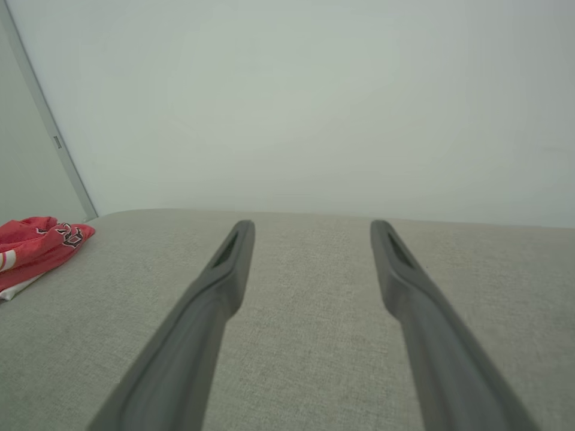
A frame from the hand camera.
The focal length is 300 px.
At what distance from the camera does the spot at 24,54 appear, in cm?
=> The camera is 85.8cm from the spot at 24,54.
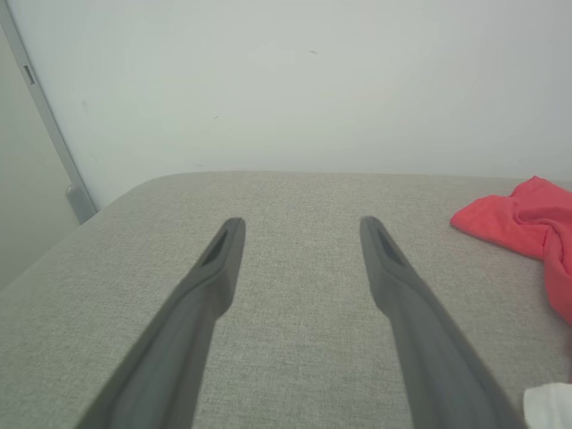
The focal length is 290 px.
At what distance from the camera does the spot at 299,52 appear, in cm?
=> The camera is 52.5cm from the spot at 299,52.
